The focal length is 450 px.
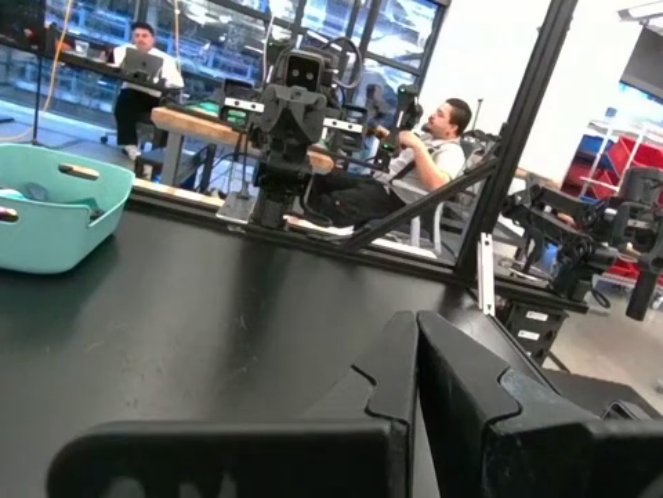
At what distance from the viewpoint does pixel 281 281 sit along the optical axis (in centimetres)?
59.2

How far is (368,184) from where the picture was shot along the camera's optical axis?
8.585ft

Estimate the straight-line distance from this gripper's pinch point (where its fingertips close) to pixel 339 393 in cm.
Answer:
4.6

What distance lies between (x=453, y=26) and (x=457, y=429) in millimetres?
4943

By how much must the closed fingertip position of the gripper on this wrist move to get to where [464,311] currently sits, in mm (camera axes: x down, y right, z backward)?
(76, 183, -560)

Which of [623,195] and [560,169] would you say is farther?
[560,169]

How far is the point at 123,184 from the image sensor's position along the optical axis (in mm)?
609

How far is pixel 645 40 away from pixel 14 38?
5.337m

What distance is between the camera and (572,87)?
3.982m

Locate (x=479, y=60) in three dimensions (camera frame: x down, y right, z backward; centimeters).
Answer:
(-188.6, 148.7, -435.6)

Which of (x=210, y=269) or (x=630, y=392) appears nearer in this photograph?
(x=210, y=269)

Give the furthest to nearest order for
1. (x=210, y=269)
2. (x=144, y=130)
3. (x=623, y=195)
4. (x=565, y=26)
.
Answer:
(x=144, y=130), (x=623, y=195), (x=565, y=26), (x=210, y=269)

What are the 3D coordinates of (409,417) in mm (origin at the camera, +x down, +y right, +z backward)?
(23, 11, -60)

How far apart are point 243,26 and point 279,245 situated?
4.045m

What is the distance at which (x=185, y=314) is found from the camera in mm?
460

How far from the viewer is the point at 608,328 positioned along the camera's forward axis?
11.368 ft

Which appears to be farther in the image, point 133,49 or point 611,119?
point 611,119

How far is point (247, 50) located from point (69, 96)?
61.30 inches

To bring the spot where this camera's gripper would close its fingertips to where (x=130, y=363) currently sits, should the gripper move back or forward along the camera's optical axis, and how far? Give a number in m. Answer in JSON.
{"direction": "forward", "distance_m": 0.261}

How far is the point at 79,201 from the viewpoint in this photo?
0.598m

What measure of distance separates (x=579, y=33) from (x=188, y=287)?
4.588 meters

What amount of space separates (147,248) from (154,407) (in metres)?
0.296

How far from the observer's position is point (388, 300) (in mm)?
628

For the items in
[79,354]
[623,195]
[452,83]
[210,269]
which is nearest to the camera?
[79,354]

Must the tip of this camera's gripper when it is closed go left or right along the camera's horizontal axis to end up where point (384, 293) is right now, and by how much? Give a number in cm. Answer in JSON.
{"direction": "right", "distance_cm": 5.8}

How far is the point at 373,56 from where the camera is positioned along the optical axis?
14.808 ft

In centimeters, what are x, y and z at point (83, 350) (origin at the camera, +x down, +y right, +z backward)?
(8.0, -19.5, -37.1)
